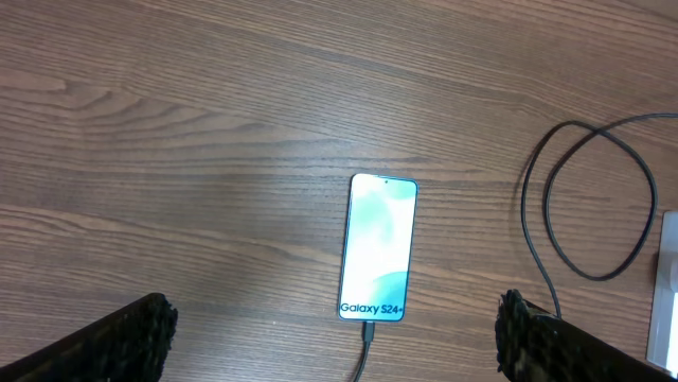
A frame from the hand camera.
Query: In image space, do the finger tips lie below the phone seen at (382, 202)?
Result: Yes.
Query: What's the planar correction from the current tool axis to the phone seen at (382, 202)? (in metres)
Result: The alignment correction needed for the phone seen at (382, 202) in gripper coordinates is 0.047 metres to the right and 0.104 metres down.
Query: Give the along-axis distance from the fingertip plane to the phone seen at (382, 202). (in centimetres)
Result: Close to 26.2 centimetres.
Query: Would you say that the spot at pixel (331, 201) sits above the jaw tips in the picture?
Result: Yes.
